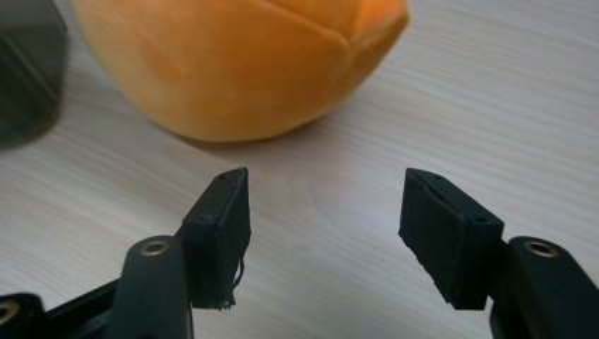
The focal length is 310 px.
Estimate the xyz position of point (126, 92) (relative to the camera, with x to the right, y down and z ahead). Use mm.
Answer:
(-83, -37, 147)

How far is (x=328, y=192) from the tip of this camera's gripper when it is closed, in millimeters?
61

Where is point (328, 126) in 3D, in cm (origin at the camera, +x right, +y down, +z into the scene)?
(1.9, -2.7, 19.7)

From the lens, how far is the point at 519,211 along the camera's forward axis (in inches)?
6.76

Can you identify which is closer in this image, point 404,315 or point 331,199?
point 404,315

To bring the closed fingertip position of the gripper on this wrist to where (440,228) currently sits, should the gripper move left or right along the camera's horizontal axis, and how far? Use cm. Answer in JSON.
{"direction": "right", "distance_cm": 2.8}

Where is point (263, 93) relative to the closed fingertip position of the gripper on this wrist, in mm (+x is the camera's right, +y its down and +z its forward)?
(-23, -37, 13)

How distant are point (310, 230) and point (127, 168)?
110 millimetres

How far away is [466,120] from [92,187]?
0.766ft

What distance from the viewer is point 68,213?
159 mm

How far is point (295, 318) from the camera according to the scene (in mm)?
139

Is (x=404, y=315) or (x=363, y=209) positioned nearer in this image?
(x=404, y=315)

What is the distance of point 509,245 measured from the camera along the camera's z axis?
0.07 meters

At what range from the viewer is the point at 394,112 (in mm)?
206

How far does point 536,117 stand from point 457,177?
0.279 ft

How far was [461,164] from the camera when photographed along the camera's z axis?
187 millimetres

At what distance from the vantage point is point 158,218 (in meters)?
0.16

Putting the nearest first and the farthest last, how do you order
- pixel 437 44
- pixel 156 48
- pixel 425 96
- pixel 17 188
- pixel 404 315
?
pixel 156 48 → pixel 404 315 → pixel 17 188 → pixel 425 96 → pixel 437 44

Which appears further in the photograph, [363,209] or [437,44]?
[437,44]

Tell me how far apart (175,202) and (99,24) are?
0.291ft

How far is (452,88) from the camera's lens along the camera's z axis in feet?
0.72

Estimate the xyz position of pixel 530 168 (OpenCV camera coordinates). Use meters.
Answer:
(0.142, 0.000, 0.187)

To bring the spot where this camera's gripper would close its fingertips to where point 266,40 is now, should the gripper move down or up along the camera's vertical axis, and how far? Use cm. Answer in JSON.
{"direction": "up", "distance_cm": 5.2}

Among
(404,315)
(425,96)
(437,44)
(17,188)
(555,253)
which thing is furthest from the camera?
(437,44)

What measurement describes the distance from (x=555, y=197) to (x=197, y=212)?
0.667ft

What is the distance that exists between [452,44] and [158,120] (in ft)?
0.75

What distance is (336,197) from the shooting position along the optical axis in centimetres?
17.2
